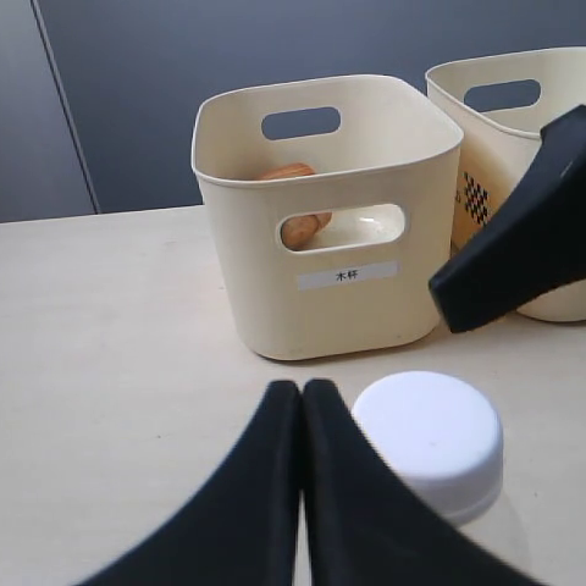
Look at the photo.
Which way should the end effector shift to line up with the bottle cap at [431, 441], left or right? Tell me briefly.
Right, I think.
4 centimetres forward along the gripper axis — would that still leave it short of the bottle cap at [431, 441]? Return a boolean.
true
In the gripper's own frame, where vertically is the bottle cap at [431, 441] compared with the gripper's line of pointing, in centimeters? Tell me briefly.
Jog 4.2 centimetres down.
